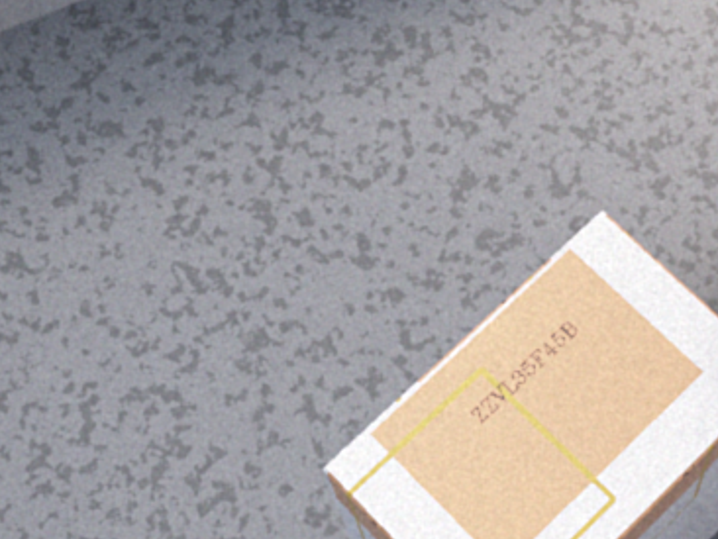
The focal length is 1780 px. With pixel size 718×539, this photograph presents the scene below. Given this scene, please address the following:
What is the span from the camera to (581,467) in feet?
1.296

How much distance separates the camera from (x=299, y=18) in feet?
2.010

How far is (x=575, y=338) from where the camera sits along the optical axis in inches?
15.98

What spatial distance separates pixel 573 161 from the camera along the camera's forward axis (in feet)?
1.916

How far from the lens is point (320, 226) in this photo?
583 mm

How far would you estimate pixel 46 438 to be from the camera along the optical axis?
1.855 feet
